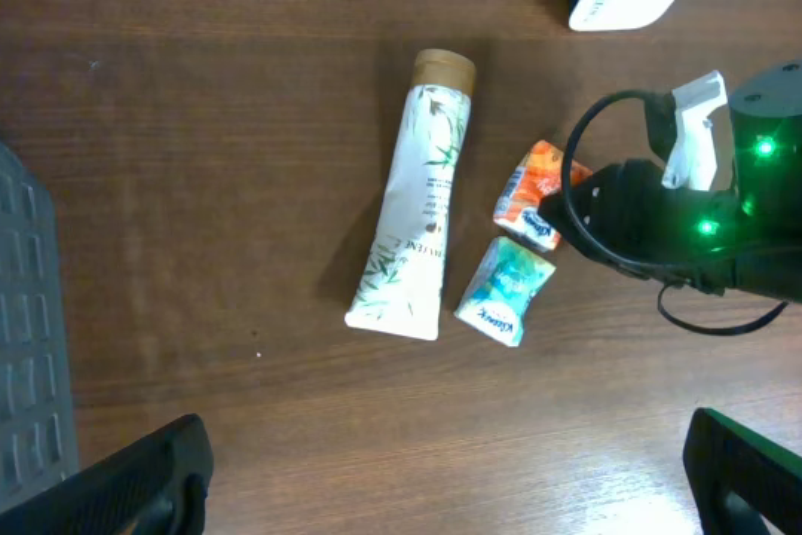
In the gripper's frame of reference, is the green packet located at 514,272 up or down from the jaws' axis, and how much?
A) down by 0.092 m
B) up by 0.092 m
A
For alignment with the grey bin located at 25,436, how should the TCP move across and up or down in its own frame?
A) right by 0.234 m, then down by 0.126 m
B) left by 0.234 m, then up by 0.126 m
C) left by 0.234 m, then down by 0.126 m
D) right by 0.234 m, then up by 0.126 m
C
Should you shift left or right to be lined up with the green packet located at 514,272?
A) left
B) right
B
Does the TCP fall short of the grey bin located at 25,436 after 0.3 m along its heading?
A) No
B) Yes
A
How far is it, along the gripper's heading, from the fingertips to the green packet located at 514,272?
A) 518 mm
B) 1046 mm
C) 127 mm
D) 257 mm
D
